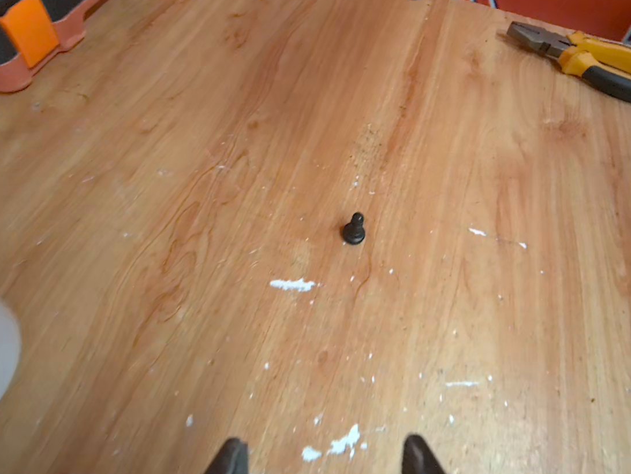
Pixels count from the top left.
In this image, the depth of the surface at 349,95 is roughly 34.3 cm.
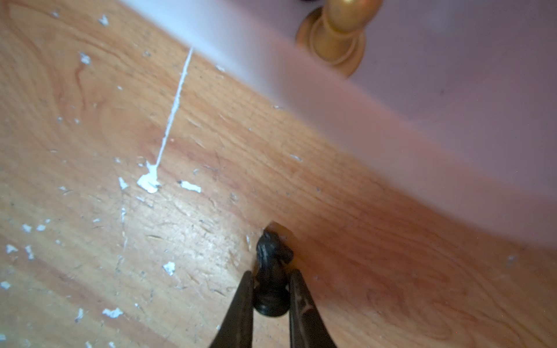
In this image, the depth of the surface at 294,223 is roughly 9.4 cm.
